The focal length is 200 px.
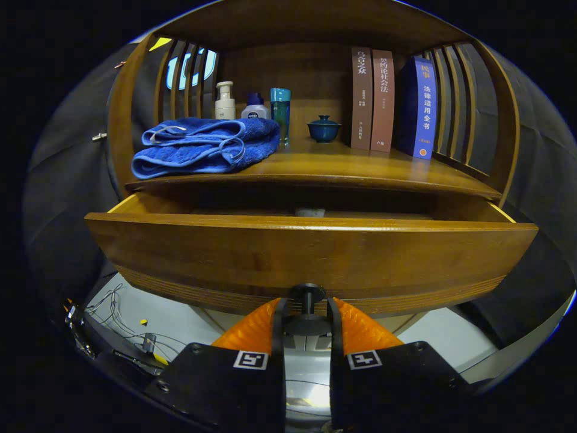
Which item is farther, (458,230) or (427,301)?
(427,301)

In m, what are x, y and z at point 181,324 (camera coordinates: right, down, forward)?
(-0.414, 0.447, 0.543)

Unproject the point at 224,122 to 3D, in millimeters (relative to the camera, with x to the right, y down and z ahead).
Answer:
(-77, -124, 196)

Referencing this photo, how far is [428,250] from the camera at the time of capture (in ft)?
0.355

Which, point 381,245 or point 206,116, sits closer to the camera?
point 381,245

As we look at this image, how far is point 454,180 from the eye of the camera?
0.577 feet

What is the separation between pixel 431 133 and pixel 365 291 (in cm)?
34.2

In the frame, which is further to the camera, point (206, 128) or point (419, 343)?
point (206, 128)

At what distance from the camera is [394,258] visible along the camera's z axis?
11.4 centimetres

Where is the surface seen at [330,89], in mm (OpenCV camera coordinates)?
(93, -372, 389)

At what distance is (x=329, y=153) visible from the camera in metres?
0.273

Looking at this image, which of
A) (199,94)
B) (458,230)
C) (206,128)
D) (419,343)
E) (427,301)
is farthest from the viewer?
(199,94)

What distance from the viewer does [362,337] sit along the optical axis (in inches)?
2.97

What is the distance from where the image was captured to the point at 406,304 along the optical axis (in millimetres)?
129

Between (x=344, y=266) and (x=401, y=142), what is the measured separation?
0.379 m

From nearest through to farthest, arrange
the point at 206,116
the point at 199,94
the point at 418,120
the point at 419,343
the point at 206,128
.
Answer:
the point at 419,343, the point at 206,128, the point at 418,120, the point at 199,94, the point at 206,116

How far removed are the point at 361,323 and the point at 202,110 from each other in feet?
1.699

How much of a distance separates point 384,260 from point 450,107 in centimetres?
40.0

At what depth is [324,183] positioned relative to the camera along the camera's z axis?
176 millimetres

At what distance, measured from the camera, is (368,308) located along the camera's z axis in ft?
0.434

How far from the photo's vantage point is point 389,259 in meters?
0.115

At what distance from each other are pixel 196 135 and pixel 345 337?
0.267 metres

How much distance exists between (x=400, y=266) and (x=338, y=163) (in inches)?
5.98
